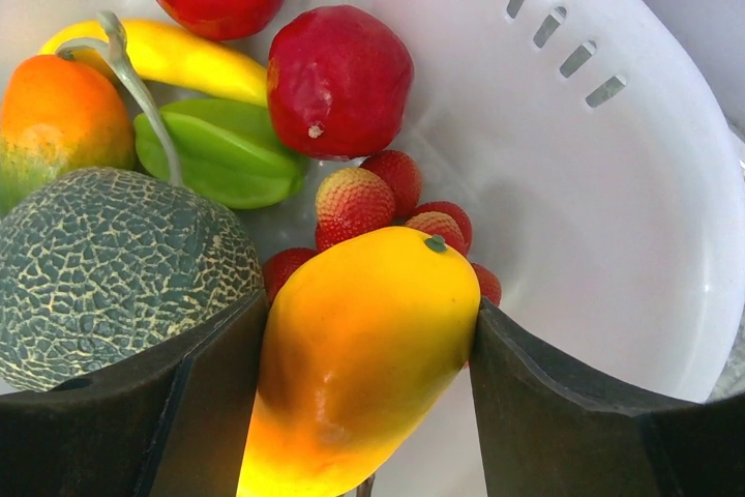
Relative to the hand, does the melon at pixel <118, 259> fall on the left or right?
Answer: left
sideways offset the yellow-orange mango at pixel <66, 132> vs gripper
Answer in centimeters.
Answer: 15.0 centimeters left
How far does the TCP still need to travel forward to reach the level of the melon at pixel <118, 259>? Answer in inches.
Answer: 0.9 inches
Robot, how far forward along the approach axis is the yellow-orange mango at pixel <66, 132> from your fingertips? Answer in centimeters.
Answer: 10.1 centimeters
